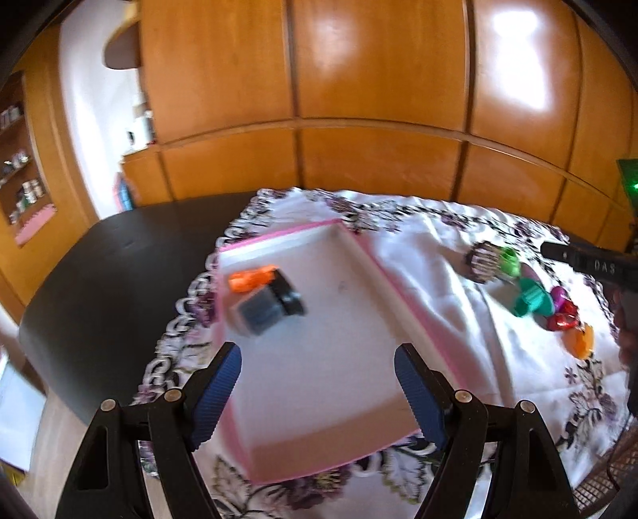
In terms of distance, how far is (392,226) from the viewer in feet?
1.30

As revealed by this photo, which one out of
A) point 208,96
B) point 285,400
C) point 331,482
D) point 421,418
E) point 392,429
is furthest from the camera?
point 208,96

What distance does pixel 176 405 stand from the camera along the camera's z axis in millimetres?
63

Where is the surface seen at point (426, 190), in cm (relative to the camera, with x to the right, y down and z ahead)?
(26.1, -21.2, 52.2)

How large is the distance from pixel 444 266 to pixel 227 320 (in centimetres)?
30.3

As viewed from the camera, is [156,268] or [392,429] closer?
[392,429]

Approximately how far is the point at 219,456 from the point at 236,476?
0.93 inches

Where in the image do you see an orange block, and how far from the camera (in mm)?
(249,278), 291 mm

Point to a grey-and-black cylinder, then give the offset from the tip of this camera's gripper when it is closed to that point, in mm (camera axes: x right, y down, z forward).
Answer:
[269,308], offset (-45, -7, 101)

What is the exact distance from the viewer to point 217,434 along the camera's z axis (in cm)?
17.5

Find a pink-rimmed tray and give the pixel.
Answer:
(393, 288)

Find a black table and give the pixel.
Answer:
(100,288)

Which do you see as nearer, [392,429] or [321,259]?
[392,429]

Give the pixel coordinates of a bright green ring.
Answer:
[509, 260]

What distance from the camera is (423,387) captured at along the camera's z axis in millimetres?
78

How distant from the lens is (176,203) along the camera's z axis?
56.1cm

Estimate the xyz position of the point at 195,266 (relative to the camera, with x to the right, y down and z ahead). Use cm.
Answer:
(-19.2, -2.0, 35.4)

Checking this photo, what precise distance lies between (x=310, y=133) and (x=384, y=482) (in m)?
0.58

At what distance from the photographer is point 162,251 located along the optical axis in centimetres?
39.8

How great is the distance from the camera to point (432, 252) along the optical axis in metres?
0.35

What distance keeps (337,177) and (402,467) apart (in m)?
0.55

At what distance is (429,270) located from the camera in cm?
31.8
